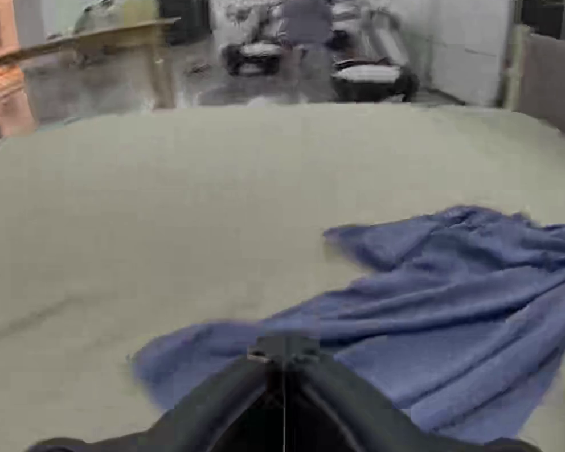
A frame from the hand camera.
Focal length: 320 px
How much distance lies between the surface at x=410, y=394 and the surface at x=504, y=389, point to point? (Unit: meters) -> Roughly 0.099m in a straight line.
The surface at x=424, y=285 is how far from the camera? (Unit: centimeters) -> Its depth is about 34.7cm.
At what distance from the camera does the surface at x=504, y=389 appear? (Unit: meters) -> The surface at x=504, y=389 sits about 0.237m away.
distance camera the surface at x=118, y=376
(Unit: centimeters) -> 25.9cm, roughly.
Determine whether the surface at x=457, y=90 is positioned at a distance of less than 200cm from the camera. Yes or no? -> No
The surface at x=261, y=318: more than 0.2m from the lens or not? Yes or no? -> Yes
